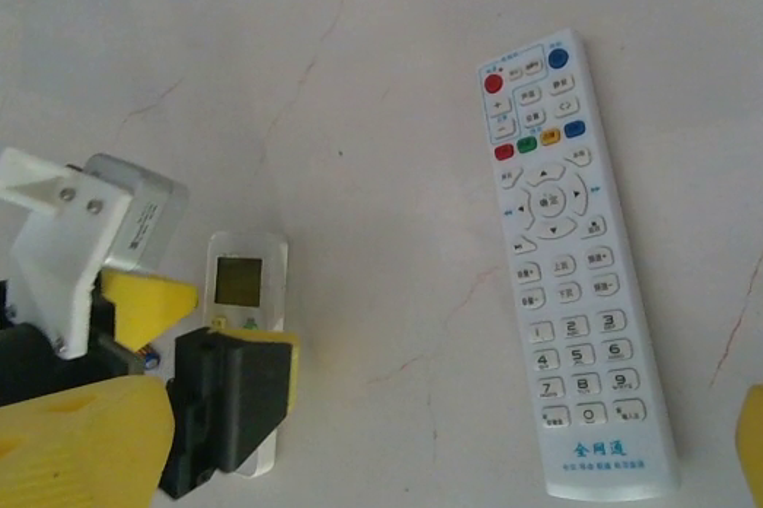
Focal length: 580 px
Can you estimate how far the white remote control at 600,412 is from the small display at 237,273? No need to be exact.
About 21 cm.

What's the biggest dimension of the white remote control at 600,412? No need to be exact.
About 18 cm.

check: width of the white remote control at 600,412 < 2 cm? Write 1 for yes and 0 for no.
0

i need the depth for the small display
No need to be exact.
About 32 cm.

